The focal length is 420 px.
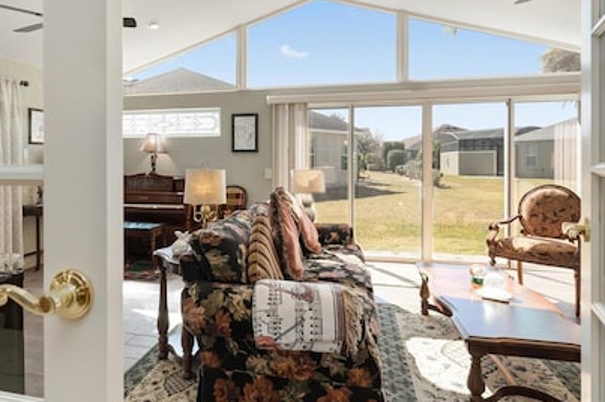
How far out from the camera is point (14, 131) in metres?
0.62

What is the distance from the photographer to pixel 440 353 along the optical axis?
2.84 m

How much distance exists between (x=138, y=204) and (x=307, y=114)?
241cm

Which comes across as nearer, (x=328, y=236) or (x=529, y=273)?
(x=328, y=236)

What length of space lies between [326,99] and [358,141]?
2.12 feet

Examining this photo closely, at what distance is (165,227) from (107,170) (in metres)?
4.70

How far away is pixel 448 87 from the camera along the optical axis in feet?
16.1

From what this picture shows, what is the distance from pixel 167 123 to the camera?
17.6ft

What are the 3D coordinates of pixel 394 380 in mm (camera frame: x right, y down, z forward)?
(489, 985, 2482)

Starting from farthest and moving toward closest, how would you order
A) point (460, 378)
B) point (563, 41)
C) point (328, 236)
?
point (563, 41), point (328, 236), point (460, 378)

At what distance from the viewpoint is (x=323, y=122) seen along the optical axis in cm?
522

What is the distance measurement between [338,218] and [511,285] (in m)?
2.46

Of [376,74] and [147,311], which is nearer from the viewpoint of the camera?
[147,311]

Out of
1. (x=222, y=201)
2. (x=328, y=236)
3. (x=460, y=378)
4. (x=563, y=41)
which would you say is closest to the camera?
(x=460, y=378)

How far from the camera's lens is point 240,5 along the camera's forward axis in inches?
179

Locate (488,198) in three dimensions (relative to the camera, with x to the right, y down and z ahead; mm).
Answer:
(2126, -51, 5144)

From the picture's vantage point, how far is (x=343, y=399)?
188 cm

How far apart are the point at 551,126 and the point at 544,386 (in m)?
3.35

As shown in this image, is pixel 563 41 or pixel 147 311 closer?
pixel 147 311

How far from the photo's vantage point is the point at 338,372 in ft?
6.15

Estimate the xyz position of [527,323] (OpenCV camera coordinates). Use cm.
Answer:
(112, 61, 232)

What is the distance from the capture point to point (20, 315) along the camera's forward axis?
727 mm

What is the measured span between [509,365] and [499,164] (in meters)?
2.90
